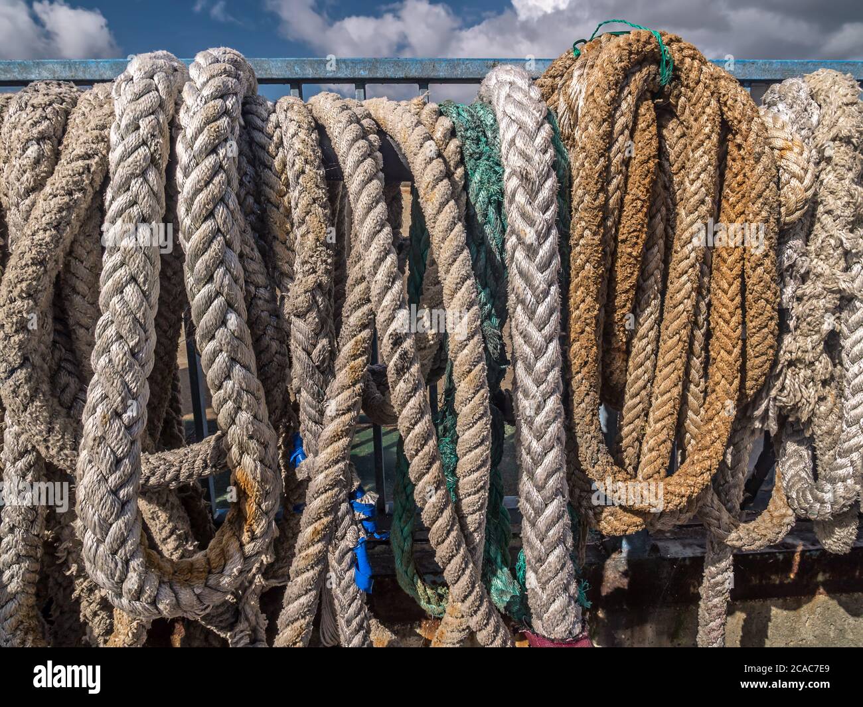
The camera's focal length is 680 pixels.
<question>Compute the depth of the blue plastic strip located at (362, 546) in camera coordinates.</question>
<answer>40.6 inches.</answer>
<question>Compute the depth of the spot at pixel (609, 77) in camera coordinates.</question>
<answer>37.8 inches.</answer>
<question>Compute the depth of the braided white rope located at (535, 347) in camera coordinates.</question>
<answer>35.8 inches.</answer>
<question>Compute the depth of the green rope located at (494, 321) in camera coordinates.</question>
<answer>38.8 inches.</answer>
